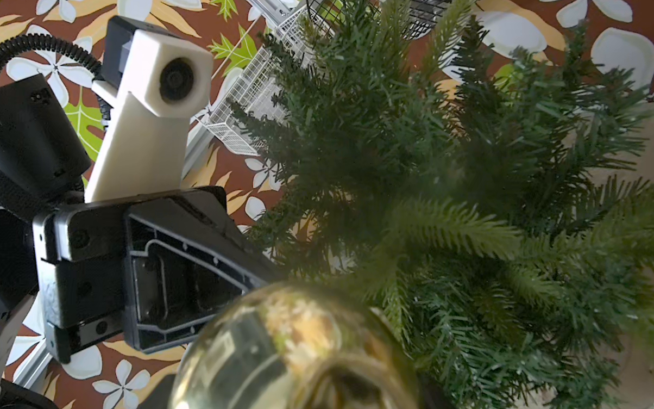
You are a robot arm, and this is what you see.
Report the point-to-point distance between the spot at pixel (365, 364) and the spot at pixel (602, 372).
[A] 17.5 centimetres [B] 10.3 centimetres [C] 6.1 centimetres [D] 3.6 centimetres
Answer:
A
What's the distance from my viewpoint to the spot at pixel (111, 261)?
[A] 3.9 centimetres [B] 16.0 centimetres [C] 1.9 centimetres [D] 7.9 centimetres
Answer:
B
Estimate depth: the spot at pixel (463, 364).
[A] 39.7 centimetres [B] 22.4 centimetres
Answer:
B
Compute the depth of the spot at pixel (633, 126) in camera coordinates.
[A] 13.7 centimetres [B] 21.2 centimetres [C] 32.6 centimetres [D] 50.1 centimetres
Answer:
B
